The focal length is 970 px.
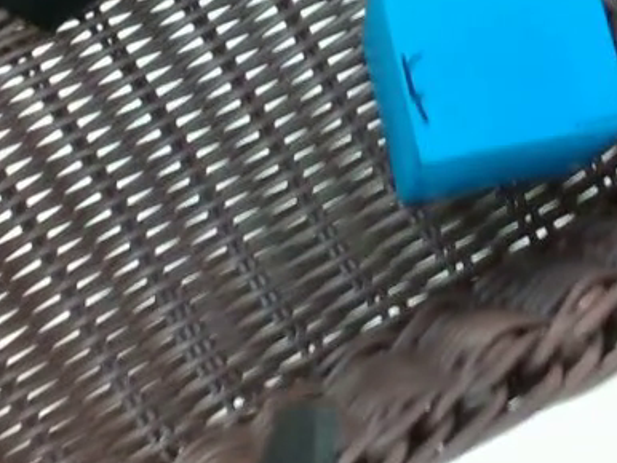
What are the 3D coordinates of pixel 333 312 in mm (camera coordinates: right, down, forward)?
(9, 28, 338)

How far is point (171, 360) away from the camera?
1.101ft

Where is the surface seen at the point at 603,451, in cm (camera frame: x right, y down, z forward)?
(11.5, 8.6, 38.9)

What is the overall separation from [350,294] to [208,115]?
0.278ft

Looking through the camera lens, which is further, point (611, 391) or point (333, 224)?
point (611, 391)

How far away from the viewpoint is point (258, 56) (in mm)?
362

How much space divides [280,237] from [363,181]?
0.036 meters

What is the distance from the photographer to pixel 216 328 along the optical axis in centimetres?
33.8

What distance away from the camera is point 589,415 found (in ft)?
1.286

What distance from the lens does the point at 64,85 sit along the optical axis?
360mm

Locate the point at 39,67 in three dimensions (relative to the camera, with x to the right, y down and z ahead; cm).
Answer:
(-10.1, -6.2, 36.3)

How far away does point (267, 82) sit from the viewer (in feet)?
1.182

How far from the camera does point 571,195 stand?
345 mm

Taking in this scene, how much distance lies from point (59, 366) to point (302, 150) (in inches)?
4.51

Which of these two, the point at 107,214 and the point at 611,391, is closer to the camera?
the point at 107,214

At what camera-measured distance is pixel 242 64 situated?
36.1 centimetres

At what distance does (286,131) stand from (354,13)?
52mm

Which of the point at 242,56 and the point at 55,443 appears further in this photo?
the point at 242,56

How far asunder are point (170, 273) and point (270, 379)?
2.03 inches

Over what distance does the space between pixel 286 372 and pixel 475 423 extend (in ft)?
0.396

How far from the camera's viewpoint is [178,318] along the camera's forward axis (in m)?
0.339
